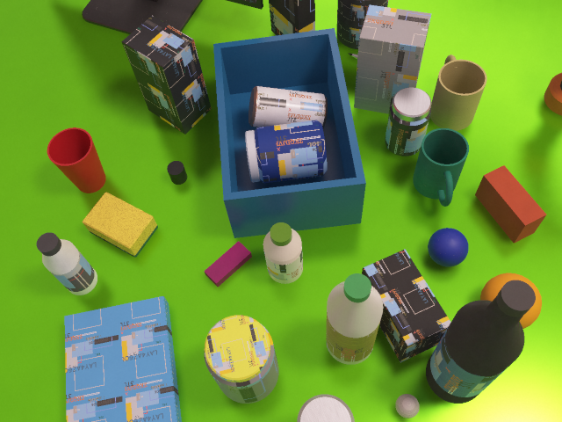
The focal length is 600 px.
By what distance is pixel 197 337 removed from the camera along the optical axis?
86.7 cm

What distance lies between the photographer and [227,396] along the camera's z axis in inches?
32.08

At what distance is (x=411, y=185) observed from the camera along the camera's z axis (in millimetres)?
969

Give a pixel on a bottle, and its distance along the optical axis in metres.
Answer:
[479,344], 0.627 metres

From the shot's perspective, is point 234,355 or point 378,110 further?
point 378,110

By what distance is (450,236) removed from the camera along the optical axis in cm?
85.9

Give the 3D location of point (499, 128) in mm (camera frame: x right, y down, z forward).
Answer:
(363, -137, 1011)

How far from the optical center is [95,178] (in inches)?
38.13

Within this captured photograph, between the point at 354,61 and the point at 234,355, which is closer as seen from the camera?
the point at 234,355

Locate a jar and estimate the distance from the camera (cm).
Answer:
(241,359), 71.8 cm

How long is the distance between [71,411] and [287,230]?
380 mm

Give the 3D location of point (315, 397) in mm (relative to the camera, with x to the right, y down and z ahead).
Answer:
(40, 218, 699)

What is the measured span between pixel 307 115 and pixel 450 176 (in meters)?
0.24

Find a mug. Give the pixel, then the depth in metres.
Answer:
[437, 174], 0.894 metres

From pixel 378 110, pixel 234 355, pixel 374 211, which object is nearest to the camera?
pixel 234 355

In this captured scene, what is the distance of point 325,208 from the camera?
888mm

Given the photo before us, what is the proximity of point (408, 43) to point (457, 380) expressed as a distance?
18.95 inches

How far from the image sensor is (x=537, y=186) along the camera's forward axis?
3.130ft

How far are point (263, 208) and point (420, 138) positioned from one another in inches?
11.13

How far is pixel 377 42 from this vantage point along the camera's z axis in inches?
35.55
